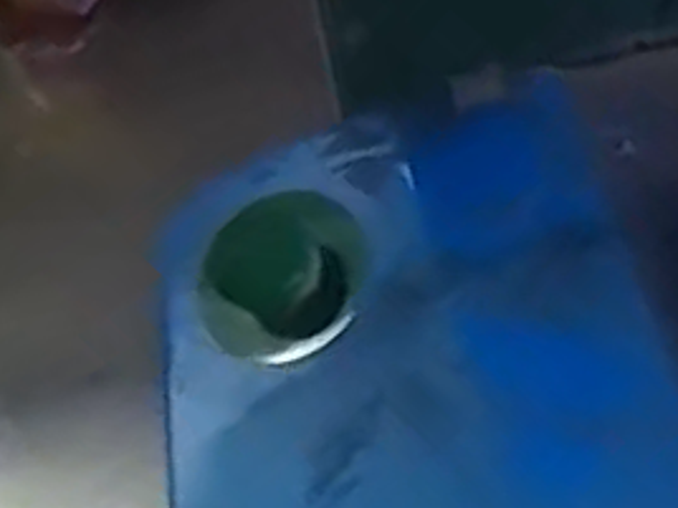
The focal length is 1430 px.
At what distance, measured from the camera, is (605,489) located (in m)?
0.415

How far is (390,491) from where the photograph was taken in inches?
16.89

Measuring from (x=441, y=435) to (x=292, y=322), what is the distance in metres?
0.062

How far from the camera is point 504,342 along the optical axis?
0.441m

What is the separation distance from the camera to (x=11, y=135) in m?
0.882

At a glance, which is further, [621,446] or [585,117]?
[585,117]

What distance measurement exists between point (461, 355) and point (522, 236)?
4.4 cm

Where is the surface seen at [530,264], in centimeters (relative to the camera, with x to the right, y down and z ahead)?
(6.1, 0.3, 45.1)

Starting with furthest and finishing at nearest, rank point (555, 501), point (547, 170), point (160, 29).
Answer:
point (160, 29) → point (547, 170) → point (555, 501)

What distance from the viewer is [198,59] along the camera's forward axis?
84.3 centimetres

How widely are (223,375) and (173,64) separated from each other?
41.7 centimetres

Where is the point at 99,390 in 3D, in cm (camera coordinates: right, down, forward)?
(-21.4, 12.2, 130.2)

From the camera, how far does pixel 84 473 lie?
1.433 m

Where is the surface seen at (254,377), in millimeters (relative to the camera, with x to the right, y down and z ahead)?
(-27, 39, 457)

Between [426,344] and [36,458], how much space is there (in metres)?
1.012

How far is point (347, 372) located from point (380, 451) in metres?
0.028

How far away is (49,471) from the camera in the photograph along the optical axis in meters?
1.416

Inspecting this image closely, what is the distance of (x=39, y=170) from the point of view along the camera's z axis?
3.062 feet

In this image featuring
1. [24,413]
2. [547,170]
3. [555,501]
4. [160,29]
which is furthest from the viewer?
[24,413]

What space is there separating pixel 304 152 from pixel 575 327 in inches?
4.38

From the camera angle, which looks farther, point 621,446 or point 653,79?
point 653,79

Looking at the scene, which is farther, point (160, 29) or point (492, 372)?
point (160, 29)

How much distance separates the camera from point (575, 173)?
45.9 centimetres
